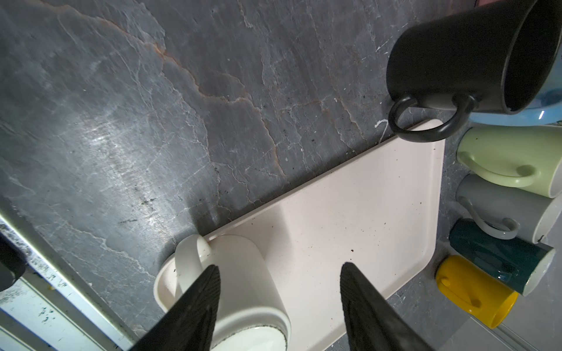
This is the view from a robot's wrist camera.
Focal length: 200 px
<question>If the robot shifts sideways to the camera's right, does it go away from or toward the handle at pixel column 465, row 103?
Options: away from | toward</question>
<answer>toward</answer>
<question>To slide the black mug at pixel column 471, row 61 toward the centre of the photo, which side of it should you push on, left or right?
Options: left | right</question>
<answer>right</answer>
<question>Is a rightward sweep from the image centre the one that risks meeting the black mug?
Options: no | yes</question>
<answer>yes</answer>
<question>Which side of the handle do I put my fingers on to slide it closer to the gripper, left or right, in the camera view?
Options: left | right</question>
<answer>right</answer>
